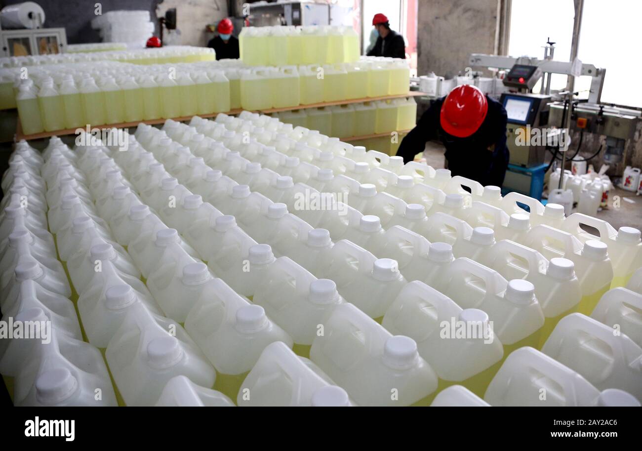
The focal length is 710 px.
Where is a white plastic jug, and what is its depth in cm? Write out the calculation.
Location: (372, 361)
Opposite edges: (324, 331), (429, 394)
Apparent span = √((429 − 324)² + (394 − 331)²) = 122 px
Real span ≈ 17.4 cm
Depth = focal length × real span ÷ apparent span = 710 × 17.4 ÷ 122 = 101.3 cm
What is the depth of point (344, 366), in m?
1.044
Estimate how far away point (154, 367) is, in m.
1.016
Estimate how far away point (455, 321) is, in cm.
106.1
